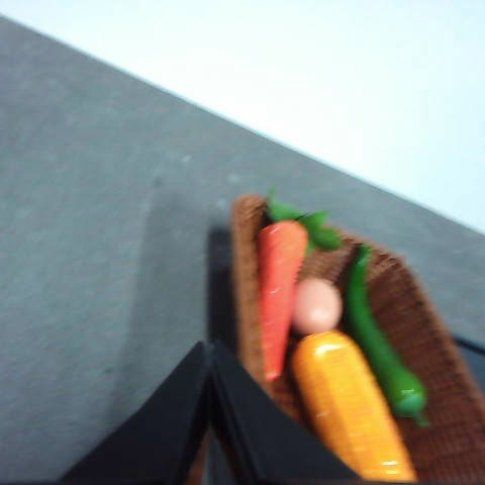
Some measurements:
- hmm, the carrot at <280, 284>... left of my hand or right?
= right
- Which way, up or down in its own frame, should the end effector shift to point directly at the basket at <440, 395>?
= down
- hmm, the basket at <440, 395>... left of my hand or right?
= right
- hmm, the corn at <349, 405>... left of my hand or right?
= right
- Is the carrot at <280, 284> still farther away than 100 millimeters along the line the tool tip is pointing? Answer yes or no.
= Yes.
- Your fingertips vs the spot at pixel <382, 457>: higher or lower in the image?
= Higher.
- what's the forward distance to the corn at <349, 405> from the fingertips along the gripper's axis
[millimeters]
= 129
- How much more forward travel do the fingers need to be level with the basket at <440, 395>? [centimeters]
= 18.3
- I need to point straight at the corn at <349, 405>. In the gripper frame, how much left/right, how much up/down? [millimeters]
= 86 right; 125 down
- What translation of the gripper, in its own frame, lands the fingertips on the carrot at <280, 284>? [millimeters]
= 54 right; 86 down; 221 forward
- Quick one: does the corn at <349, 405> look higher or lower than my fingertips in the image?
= Lower.
